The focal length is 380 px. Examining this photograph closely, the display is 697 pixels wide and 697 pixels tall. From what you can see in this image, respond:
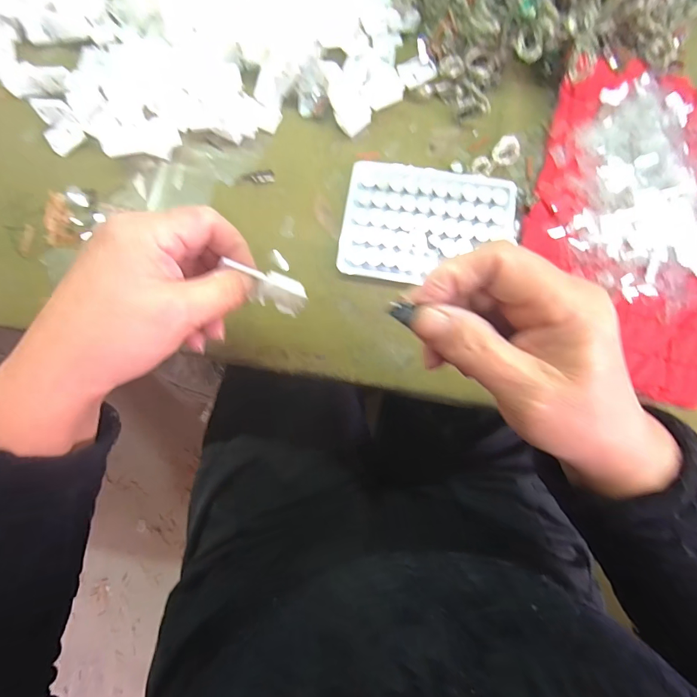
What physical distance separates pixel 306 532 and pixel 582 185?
37.7 cm

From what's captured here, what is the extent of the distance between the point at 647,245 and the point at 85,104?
45.1 cm

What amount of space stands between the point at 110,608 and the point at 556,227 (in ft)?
4.002

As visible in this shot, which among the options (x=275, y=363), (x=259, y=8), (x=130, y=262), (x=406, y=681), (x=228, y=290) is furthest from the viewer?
(x=259, y=8)

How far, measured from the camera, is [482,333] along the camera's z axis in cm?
15.1

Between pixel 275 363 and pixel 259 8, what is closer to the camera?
pixel 275 363

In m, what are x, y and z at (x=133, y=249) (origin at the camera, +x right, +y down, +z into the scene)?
(-0.098, -0.045, 0.170)

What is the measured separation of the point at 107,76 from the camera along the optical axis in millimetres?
305

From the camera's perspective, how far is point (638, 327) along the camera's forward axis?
28.0 cm

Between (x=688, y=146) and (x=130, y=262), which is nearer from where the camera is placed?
(x=130, y=262)

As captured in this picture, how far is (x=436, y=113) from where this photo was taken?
1.041 ft

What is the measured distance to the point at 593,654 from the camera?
5.98 inches

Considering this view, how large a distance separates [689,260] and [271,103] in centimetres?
35.2

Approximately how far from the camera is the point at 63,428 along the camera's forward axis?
17.3 centimetres

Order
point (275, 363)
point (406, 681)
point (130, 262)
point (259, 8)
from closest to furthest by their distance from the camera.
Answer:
point (406, 681) → point (130, 262) → point (275, 363) → point (259, 8)

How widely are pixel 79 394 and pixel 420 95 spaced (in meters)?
0.330

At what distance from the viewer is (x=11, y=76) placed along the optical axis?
1.017 feet

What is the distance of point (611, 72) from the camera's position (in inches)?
11.87

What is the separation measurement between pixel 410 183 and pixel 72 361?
254 mm

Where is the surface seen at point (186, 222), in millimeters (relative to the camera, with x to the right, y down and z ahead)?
(-80, -63, 186)

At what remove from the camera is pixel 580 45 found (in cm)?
28.4

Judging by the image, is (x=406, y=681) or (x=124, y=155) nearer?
(x=406, y=681)

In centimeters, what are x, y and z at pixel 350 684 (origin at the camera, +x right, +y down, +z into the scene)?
(0.1, 12.9, 14.4)
